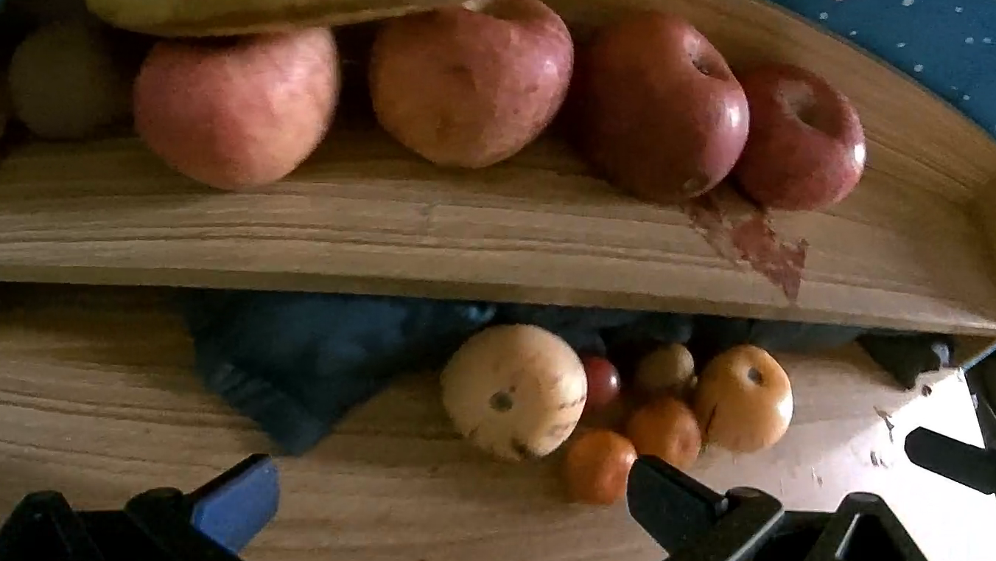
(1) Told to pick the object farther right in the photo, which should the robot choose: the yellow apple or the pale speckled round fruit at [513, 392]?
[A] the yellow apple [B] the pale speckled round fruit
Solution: A
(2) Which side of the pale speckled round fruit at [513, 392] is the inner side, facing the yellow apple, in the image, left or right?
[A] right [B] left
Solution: A
